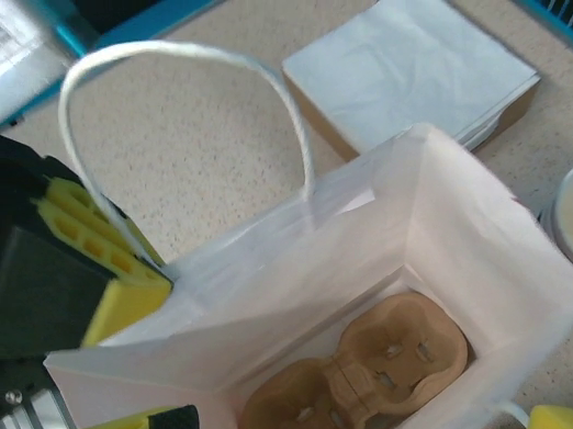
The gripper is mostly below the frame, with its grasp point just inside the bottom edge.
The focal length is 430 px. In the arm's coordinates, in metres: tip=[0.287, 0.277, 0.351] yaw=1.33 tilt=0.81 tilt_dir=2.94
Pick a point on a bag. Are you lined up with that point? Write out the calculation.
Bag: pixel (414, 216)
Going straight down, the gripper lands at: (370, 424)
Gap right in the image ≈ 0.035 m
Gap up in the image ≈ 0.137 m
Image right, in the arm's axes = (cos(yaw), sin(yaw)) = (cos(1.33), sin(1.33)) = (0.238, 0.971)
Image up, in the arm's axes = (-sin(yaw), cos(yaw)) = (-0.971, 0.238)
Move = gap right * image right + gap up * image up = 0.035 * (0.238, 0.971) + 0.137 * (-0.971, 0.238) = (-0.125, 0.067) m
New position = tip + move = (0.287, 0.277) + (-0.125, 0.067) = (0.162, 0.344) m
Distance to move = sqrt((-0.125)^2 + 0.067^2) = 0.142 m
Lined up (within 0.02 m)? 0.142 >= 0.02, so no
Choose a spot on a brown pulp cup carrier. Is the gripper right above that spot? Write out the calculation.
Brown pulp cup carrier: pixel (400, 353)
Going straight down, the gripper lands at: (370, 424)
Gap right in the image ≈ 0.030 m
Gap up in the image ≈ 0.064 m
Image right, in the arm's axes = (cos(yaw), sin(yaw)) = (cos(1.33), sin(1.33)) = (0.238, 0.971)
Image up, in the arm's axes = (-sin(yaw), cos(yaw)) = (-0.971, 0.238)
Move = gap right * image right + gap up * image up = 0.030 * (0.238, 0.971) + 0.064 * (-0.971, 0.238) = (-0.055, 0.044) m
New position = tip + move = (0.287, 0.277) + (-0.055, 0.044) = (0.232, 0.321) m
Distance to move = sqrt((-0.055)^2 + 0.044^2) = 0.070 m
Lined up (within 0.02 m)? 0.070 >= 0.02, so no
